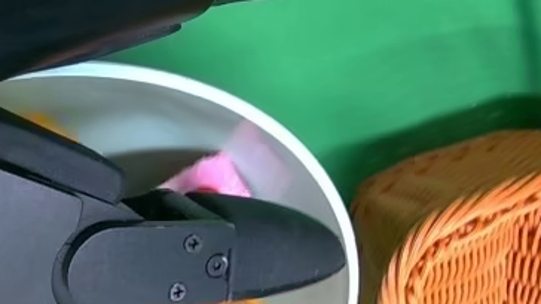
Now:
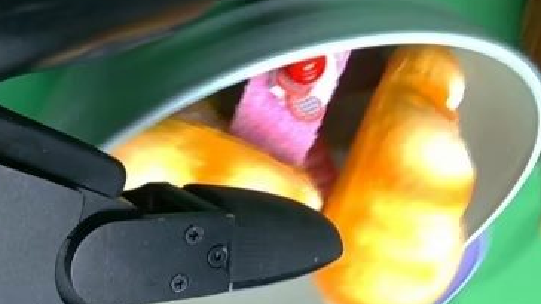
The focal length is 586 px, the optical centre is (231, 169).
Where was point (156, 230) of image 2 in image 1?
moved
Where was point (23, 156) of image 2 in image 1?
on the gripper
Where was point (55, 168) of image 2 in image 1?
on the gripper
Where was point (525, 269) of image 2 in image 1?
out of view
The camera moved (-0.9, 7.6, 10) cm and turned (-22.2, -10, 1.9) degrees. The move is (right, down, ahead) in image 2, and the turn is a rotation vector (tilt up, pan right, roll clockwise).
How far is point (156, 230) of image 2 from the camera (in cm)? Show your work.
In image 1: it moved, so can't triangulate
Depth ≈ 11.7 cm
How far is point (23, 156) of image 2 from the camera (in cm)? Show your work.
In image 1: it moves with the camera, so can't triangulate
Depth ≈ 10.7 cm
